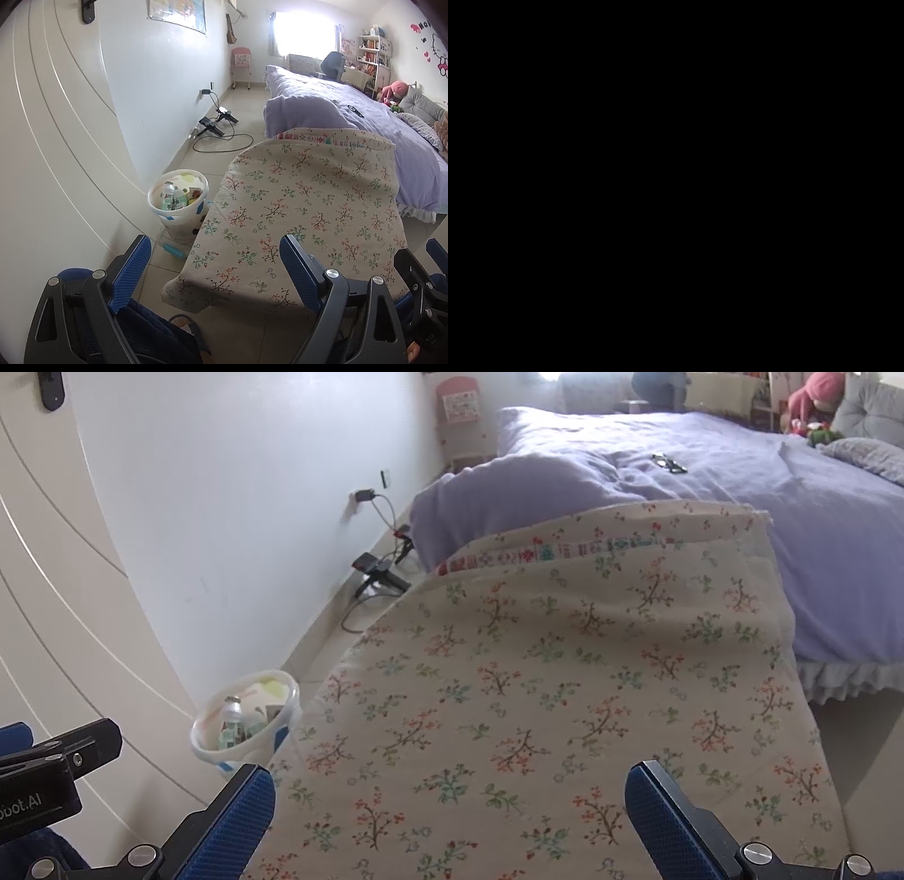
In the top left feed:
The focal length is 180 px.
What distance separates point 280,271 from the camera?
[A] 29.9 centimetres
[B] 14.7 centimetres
A

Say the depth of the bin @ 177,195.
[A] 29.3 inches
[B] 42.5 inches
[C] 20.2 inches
C

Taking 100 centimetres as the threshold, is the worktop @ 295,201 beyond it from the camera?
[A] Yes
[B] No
B

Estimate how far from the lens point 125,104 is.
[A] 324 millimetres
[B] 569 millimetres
B

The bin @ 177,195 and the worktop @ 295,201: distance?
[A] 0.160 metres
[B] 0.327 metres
B

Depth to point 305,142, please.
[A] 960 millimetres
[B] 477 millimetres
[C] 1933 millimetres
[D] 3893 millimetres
B

